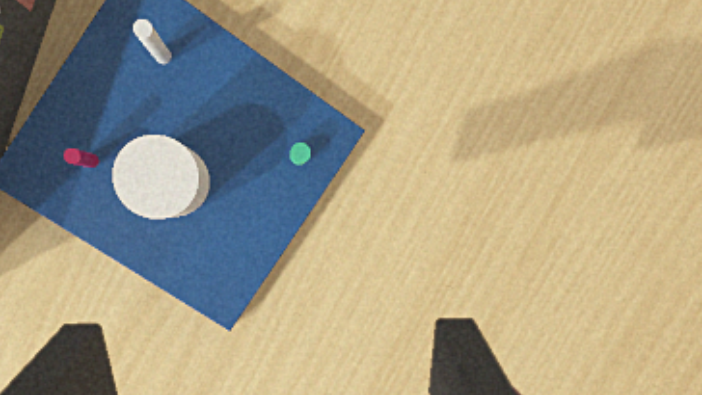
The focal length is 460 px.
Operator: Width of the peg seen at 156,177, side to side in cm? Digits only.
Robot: 3
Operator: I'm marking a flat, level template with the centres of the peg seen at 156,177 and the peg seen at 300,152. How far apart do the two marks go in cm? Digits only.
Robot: 5
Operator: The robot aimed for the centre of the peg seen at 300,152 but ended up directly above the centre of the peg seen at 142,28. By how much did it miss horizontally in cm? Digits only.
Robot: 6
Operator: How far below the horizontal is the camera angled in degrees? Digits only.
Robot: 80
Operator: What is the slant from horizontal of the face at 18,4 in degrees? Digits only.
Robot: 90
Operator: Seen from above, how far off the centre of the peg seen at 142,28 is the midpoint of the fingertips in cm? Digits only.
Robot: 9
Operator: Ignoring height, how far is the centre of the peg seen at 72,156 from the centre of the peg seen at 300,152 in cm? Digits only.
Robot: 8
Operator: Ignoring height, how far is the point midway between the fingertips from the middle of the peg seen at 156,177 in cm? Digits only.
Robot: 5
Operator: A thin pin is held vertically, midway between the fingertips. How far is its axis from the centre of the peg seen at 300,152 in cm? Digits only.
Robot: 5
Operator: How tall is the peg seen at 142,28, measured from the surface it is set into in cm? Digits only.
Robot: 3
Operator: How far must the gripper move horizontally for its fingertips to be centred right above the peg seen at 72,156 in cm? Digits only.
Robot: 8
